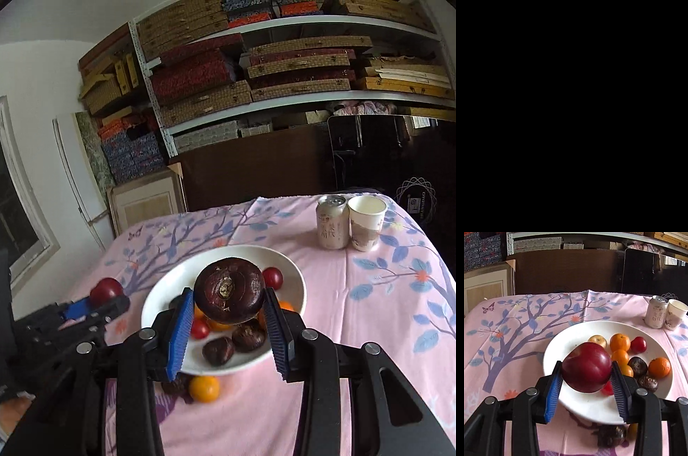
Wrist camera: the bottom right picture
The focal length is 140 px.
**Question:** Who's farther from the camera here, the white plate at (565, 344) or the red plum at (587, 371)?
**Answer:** the white plate

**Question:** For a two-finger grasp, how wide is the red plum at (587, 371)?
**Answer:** about 0.040 m

